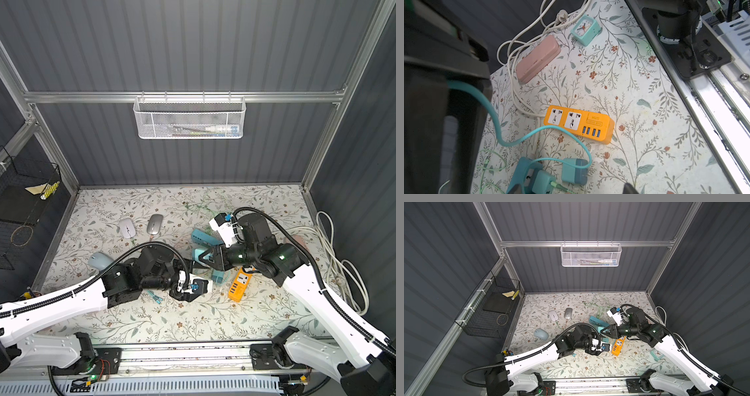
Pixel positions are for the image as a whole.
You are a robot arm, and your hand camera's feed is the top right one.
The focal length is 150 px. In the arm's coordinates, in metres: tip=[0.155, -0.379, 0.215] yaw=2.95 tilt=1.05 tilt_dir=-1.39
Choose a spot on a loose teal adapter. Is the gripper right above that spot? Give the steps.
Loose teal adapter: at (574, 171)
Going straight down, the gripper lands at: (638, 189)
Error right in the image ~ -0.101 m
Error up in the image ~ 0.027 m
Image right, in the arm's axes = (cos(yaw), sin(yaw)) = (cos(2.95), sin(2.95)) = (-0.982, 0.190)
Image up, in the arm's axes = (-sin(yaw), cos(yaw)) = (-0.190, -0.982)
Move = error right * image right + error up * image up = -0.101 * (-0.982, 0.190) + 0.027 * (-0.190, -0.982) = (0.094, -0.046) m
Goal = tip + move = (0.155, -0.379) + (0.094, -0.046) = (0.249, -0.425) m
Distance to move = sqrt(0.094**2 + (-0.046)**2) = 0.105 m
Lined up (within 0.02 m)? 0.105 >= 0.02, so no
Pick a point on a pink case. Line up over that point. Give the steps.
Pink case: at (537, 58)
Going straight down, the gripper lands at: (638, 189)
Error right in the image ~ -0.218 m
Error up in the image ~ 0.332 m
Image right, in the arm's axes = (cos(yaw), sin(yaw)) = (cos(2.95), sin(2.95)) = (-0.982, 0.190)
Image up, in the arm's axes = (-sin(yaw), cos(yaw)) = (-0.190, -0.982)
Move = error right * image right + error up * image up = -0.218 * (-0.982, 0.190) + 0.332 * (-0.190, -0.982) = (0.151, -0.367) m
Goal = tip + move = (0.155, -0.379) + (0.151, -0.367) = (0.306, -0.746) m
Distance to move = sqrt(0.151**2 + (-0.367)**2) = 0.397 m
Lined up to begin with (within 0.02 m)? 0.397 >= 0.02, so no
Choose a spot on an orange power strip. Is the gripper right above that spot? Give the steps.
Orange power strip: at (577, 121)
Going straight down, the gripper lands at: (638, 189)
Error right in the image ~ -0.089 m
Error up in the image ~ 0.115 m
Image right, in the arm's axes = (cos(yaw), sin(yaw)) = (cos(2.95), sin(2.95)) = (-0.982, 0.190)
Image up, in the arm's axes = (-sin(yaw), cos(yaw)) = (-0.190, -0.982)
Move = error right * image right + error up * image up = -0.089 * (-0.982, 0.190) + 0.115 * (-0.190, -0.982) = (0.066, -0.130) m
Goal = tip + move = (0.155, -0.379) + (0.066, -0.130) = (0.221, -0.509) m
Distance to move = sqrt(0.066**2 + (-0.130)**2) = 0.146 m
Lined up (within 0.02 m)? 0.146 >= 0.02, so no
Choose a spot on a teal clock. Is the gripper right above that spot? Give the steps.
Teal clock: at (585, 29)
Going straight down, the gripper lands at: (638, 189)
Error right in the image ~ -0.058 m
Error up in the image ~ 0.355 m
Image right, in the arm's axes = (cos(yaw), sin(yaw)) = (cos(2.95), sin(2.95)) = (-0.982, 0.190)
Image up, in the arm's axes = (-sin(yaw), cos(yaw)) = (-0.190, -0.982)
Move = error right * image right + error up * image up = -0.058 * (-0.982, 0.190) + 0.355 * (-0.190, -0.982) = (-0.010, -0.360) m
Goal = tip + move = (0.155, -0.379) + (-0.010, -0.360) = (0.145, -0.739) m
Distance to move = sqrt((-0.010)**2 + (-0.360)**2) = 0.360 m
Lined up (within 0.02 m)? 0.360 >= 0.02, so no
